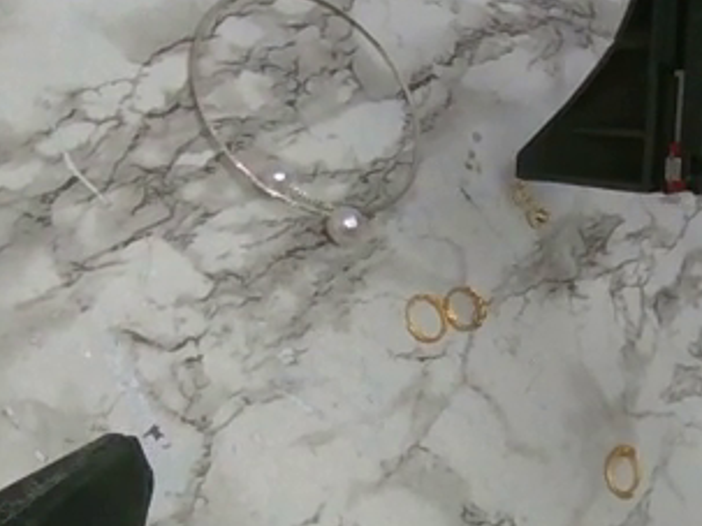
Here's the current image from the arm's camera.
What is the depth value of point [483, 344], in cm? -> 44.3 centimetres
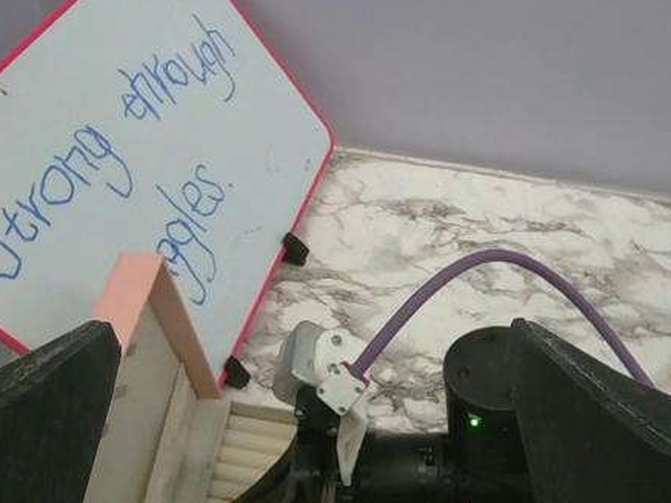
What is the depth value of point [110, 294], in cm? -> 36.7 centimetres
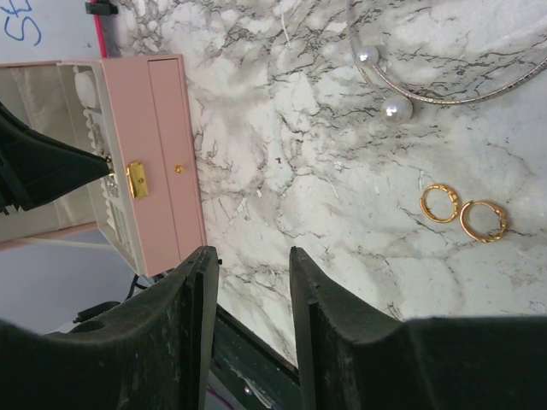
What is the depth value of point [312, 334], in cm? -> 7.3 centimetres
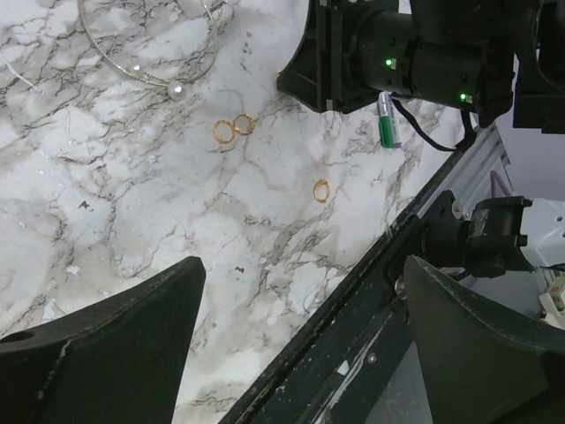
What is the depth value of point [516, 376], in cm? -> 6.1 centimetres
